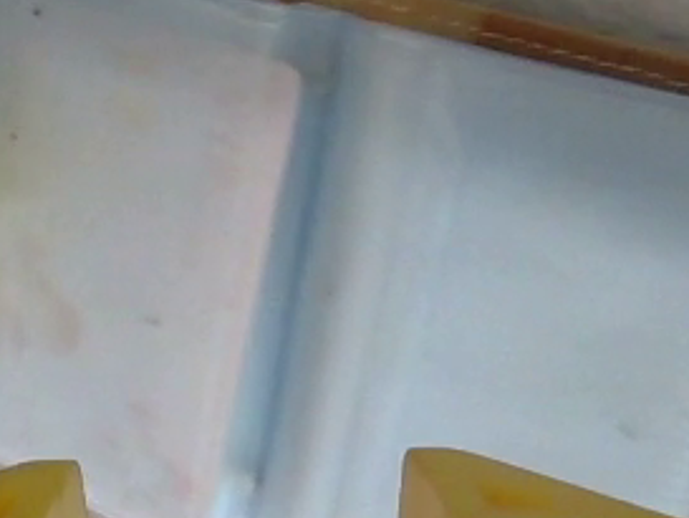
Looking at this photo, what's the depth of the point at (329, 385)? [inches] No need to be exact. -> 6 inches.
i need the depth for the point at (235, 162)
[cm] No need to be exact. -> 14 centimeters.
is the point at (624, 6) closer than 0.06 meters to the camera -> No.
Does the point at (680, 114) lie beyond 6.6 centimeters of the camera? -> Yes.
